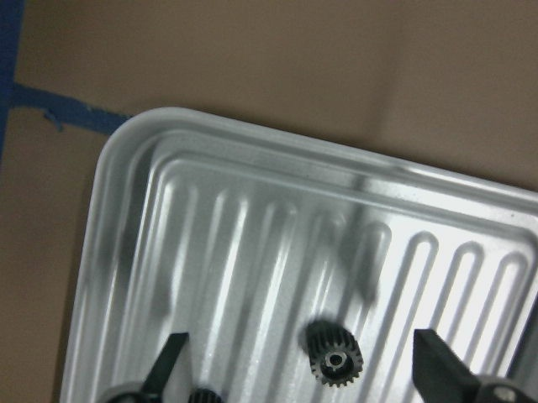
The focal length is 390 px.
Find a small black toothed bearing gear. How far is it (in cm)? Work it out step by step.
Location: (334, 356)
Edge pixels: (309, 357), (358, 348)
Size in pixels = √((358 − 309)² + (357 − 348)²) = 50 px
Real size ≈ 2.0 cm
Distance = focal length × real size / size in pixels = 390 × 2.0 / 50 = 15.6 cm
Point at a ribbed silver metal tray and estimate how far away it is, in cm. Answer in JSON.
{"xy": [236, 232], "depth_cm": 15.4}
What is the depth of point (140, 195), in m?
0.149
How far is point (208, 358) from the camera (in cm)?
16.3
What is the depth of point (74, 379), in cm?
15.9
